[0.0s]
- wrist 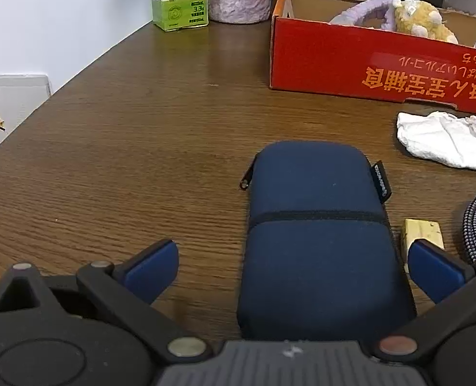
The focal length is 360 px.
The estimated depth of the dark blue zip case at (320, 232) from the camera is 15.8 centimeters.
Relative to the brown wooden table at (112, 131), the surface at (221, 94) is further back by 4.6 centimeters.
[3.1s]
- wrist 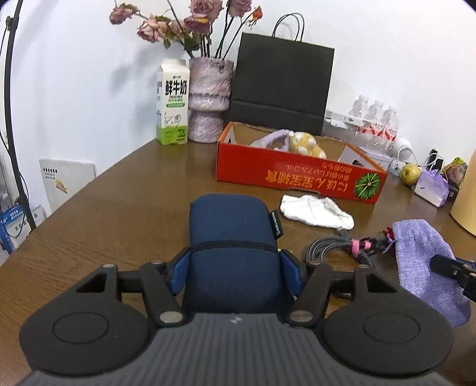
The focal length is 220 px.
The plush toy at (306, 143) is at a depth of 44.1 centimeters.
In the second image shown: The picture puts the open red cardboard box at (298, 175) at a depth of 37.0 centimeters.
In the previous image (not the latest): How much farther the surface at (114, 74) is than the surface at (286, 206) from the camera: 19.5 centimeters.
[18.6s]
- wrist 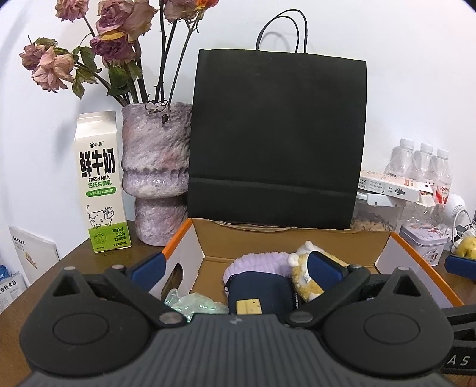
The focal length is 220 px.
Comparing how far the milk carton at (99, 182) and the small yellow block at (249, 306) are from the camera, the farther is the milk carton.
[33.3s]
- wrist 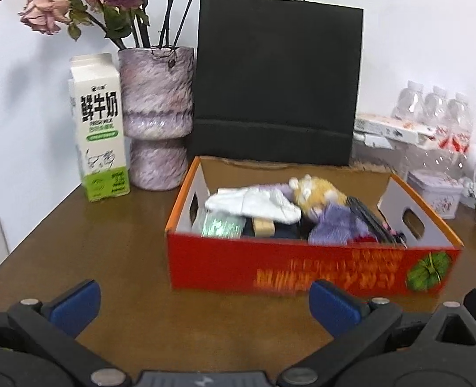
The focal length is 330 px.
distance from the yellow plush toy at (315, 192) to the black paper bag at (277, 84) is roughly 18.5 centimeters
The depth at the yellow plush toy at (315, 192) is 39.3 centimeters.
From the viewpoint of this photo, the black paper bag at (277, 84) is 47.6 centimeters away.
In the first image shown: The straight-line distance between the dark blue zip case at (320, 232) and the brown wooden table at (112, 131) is 19.3 centimeters.
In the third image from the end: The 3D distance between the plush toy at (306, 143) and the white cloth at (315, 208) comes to 17.8 centimeters.
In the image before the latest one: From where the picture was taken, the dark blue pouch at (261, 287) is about 21.4 centimeters away.
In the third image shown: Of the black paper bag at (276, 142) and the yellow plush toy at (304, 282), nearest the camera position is the yellow plush toy.
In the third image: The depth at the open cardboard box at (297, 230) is 30.8 centimeters.
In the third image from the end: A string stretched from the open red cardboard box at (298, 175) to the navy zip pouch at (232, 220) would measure 23.8 centimeters.
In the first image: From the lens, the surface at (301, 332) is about 12.0 centimeters away.
